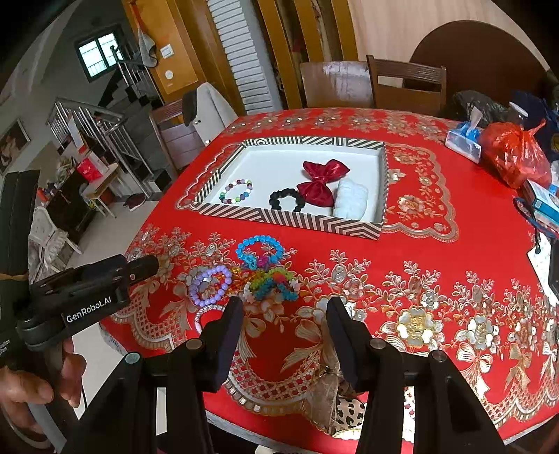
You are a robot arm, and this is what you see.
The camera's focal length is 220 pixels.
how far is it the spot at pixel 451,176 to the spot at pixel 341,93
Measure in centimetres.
Approximately 82 cm

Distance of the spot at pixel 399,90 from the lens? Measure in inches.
Approximately 26 in

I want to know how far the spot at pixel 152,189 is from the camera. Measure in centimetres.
Approximately 205 cm

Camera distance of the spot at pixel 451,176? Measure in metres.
Approximately 0.32 m

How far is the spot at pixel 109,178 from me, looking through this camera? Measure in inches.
Approximately 72 in

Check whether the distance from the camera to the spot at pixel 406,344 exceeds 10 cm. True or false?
True

